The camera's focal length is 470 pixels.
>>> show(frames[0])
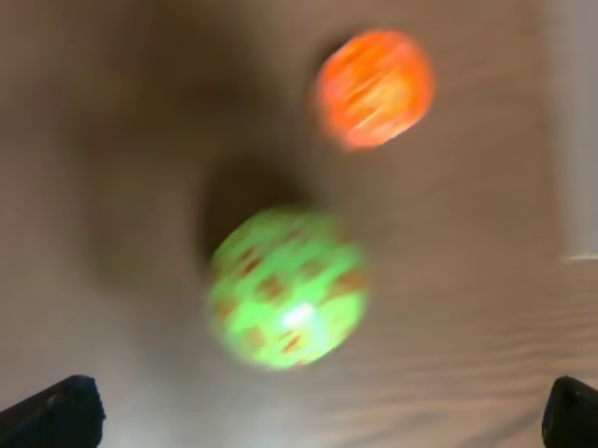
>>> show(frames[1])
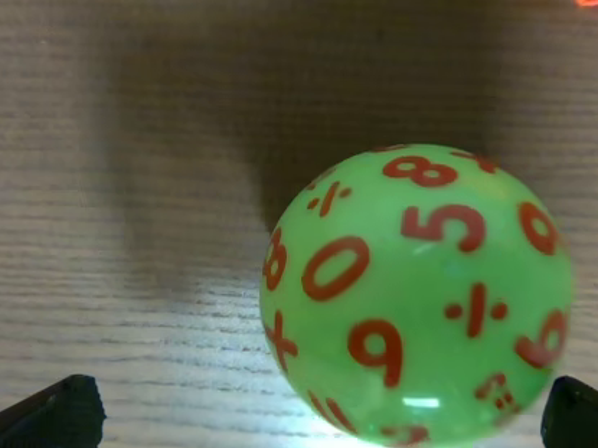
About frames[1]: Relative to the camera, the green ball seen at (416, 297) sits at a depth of 75 mm.
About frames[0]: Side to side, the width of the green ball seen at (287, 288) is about 64 mm.
